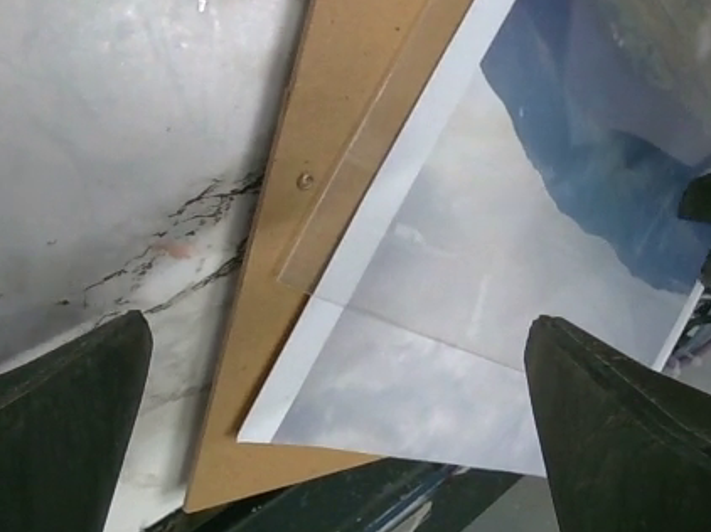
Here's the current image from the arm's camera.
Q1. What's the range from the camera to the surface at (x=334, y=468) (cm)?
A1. 23.7cm

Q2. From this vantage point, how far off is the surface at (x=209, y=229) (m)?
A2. 0.170m

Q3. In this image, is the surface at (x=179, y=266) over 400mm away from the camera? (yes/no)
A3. no

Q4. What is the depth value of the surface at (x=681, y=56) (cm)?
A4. 27.8cm

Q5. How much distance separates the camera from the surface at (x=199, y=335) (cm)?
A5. 18.3cm

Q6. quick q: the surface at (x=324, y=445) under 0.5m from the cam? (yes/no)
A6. yes

